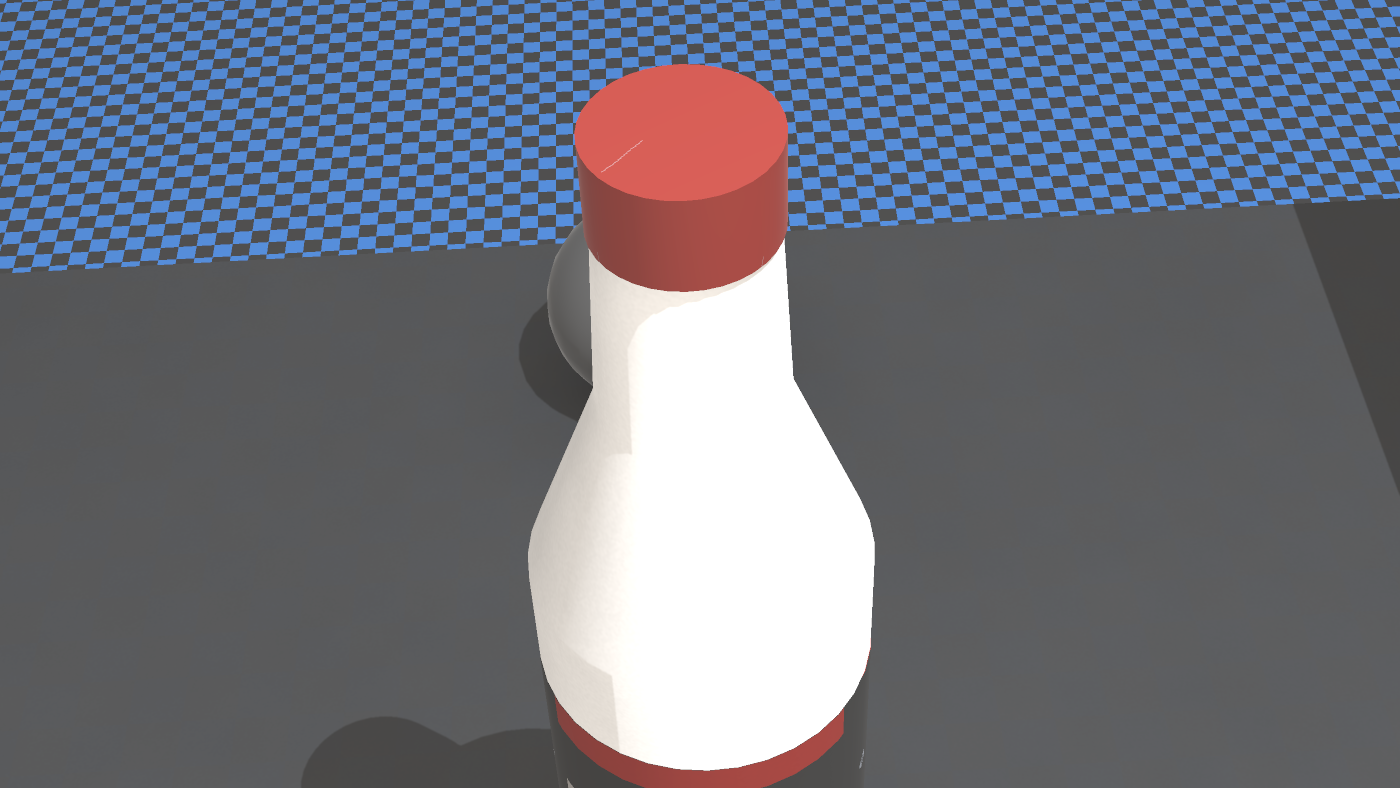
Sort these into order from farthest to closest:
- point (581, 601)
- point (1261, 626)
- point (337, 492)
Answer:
1. point (337, 492)
2. point (1261, 626)
3. point (581, 601)

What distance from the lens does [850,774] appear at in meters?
0.382

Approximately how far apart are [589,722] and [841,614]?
0.049 metres

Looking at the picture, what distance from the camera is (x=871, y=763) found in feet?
1.602

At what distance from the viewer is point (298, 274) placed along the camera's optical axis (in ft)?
2.003

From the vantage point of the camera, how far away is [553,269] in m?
0.550

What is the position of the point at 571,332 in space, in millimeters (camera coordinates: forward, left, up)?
(541, 34, 16)

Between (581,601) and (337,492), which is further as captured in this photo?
(337,492)

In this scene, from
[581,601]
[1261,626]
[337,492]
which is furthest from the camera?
[337,492]

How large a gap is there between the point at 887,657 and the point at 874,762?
0.101 ft

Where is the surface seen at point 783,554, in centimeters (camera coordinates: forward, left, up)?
(33.0, -1.3, -2.6)

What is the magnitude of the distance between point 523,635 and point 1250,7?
5.088 ft

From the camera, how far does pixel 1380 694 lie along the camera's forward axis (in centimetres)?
49.7

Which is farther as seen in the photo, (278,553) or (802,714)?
(278,553)

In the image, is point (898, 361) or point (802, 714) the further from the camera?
point (898, 361)

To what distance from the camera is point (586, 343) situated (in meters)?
0.539

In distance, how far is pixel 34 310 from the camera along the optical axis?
603 mm

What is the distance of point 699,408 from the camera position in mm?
309

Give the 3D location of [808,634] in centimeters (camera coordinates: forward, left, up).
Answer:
(33.8, -1.8, -3.9)

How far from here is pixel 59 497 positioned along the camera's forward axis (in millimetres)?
553

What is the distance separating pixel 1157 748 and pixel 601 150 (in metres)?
0.263

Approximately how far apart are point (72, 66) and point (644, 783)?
1.681 m

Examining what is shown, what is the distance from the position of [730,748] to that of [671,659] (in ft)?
0.081
